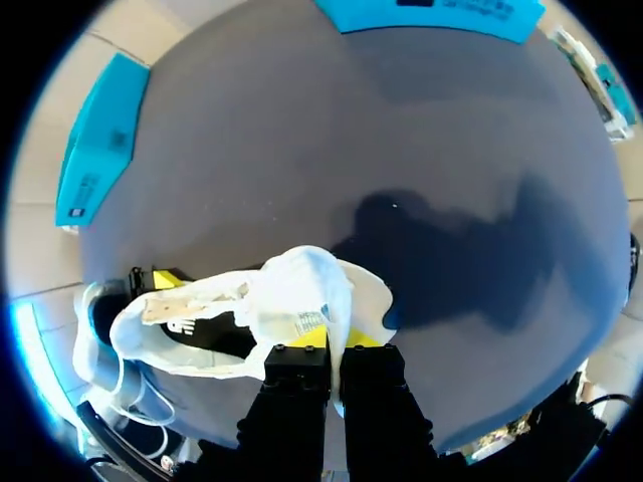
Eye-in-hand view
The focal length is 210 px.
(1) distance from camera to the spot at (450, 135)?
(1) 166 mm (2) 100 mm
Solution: (1) 166 mm
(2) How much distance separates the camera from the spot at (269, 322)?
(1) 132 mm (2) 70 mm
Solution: (1) 132 mm
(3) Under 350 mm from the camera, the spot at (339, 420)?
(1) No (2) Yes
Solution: (2) Yes
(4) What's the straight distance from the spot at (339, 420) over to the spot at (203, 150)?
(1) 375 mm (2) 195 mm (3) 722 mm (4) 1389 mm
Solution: (1) 375 mm
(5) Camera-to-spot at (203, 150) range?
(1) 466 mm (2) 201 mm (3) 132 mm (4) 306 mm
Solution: (2) 201 mm
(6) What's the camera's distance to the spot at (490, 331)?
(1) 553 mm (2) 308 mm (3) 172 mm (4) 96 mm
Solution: (3) 172 mm
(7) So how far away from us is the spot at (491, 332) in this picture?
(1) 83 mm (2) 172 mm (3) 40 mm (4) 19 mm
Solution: (2) 172 mm
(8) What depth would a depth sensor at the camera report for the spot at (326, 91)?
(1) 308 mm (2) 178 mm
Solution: (2) 178 mm
